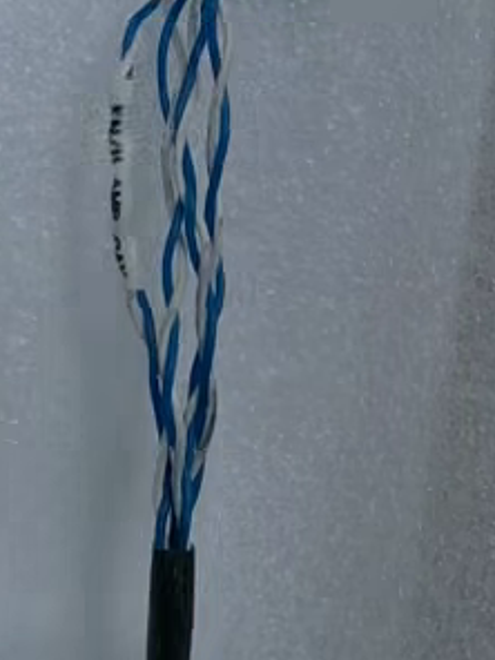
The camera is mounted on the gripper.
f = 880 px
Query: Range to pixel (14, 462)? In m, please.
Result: around 0.116 meters
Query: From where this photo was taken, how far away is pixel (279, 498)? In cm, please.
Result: around 12.8 centimeters
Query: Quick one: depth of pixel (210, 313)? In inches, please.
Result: around 4.6 inches
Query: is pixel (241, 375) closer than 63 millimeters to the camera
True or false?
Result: false
